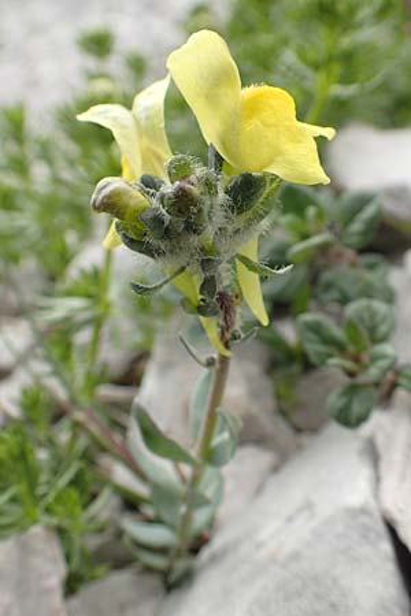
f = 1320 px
Question: How far back from the lens is the toadflax plant at (197, 260)?
(A) 18 cm
(B) 9 cm
(C) 3 cm
(D) 5 cm
Answer: A

Question: What's your best estimate of how long the toadflax plant at (197, 260) is?
(A) 4 cm
(B) 7 cm
(C) 2 cm
(D) 3 cm
Answer: B

Question: For real, which is bigger: the yellow flower at (244, 129) or the yellow petal at (210, 88)?
(A) the yellow petal
(B) the yellow flower
Answer: B

